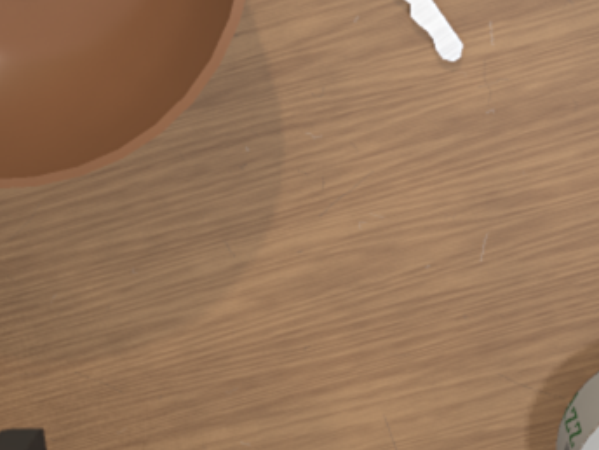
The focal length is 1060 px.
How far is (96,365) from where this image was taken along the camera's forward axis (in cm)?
40.4

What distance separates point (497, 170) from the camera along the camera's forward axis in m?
0.362

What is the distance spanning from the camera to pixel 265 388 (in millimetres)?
404

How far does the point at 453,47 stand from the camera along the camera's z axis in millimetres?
342

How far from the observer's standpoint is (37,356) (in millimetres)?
404

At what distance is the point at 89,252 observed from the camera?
38.5 cm

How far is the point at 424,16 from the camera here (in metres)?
0.339

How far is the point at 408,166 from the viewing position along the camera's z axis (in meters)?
0.363
